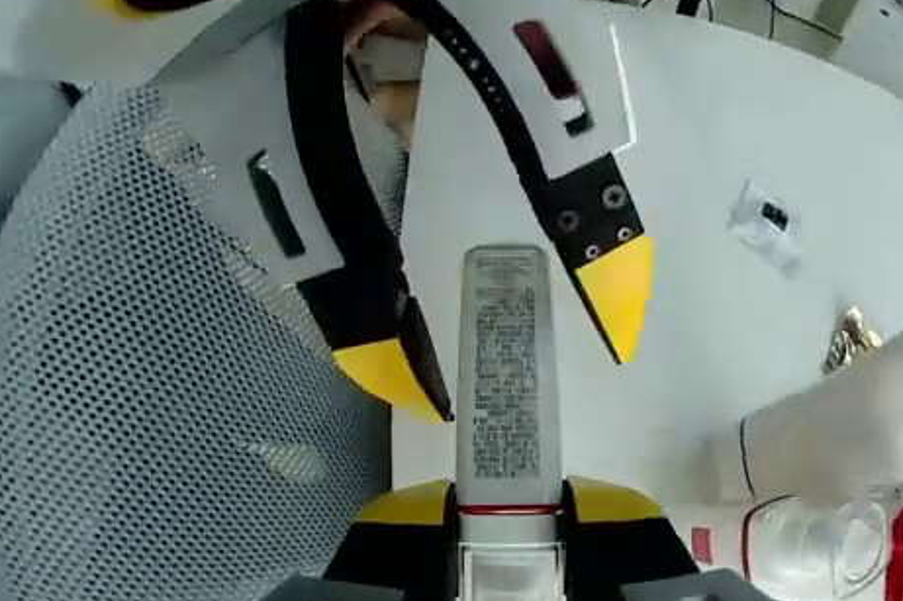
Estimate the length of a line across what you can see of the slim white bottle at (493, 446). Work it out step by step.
True size ≈ 2.7 cm
Endpoints: (457, 446), (559, 446)
Size in pixels = 559 − 457 = 102 px
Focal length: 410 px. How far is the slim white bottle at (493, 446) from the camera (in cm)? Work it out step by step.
Depth = focal length × true size / size in pixels = 410 × 2.7 / 102 = 10.9 cm
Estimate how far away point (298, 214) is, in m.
0.082
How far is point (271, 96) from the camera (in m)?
0.066
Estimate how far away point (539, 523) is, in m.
0.095
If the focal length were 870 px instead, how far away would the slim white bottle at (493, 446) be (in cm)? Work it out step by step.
Depth = focal length × true size / size in pixels = 870 × 2.7 / 102 = 23.0 cm
